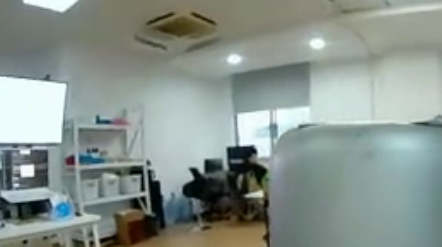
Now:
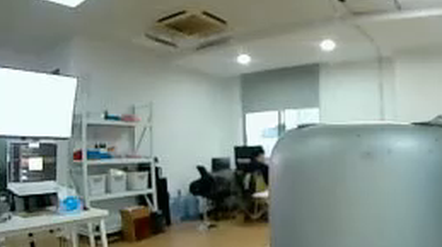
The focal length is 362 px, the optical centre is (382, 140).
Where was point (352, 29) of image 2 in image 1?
[341, 27]
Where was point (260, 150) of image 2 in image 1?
[252, 150]
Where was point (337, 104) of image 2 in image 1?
[328, 103]
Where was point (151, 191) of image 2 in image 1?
[144, 194]
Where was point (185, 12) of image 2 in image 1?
[173, 14]
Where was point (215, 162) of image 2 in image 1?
[208, 164]
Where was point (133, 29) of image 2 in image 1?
[123, 32]
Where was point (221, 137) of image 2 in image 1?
[213, 138]
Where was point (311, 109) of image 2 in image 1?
[302, 108]
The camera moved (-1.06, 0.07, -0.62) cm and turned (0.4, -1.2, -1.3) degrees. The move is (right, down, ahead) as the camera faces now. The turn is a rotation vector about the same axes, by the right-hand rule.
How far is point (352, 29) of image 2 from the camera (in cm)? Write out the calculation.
Same point in image 1: (341, 27)
Lens distortion: too large to triangulate
Depth ≈ 437.7 cm
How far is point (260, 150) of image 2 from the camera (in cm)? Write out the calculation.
Same point in image 1: (252, 150)
Lens distortion: too large to triangulate
Depth ≈ 537.0 cm
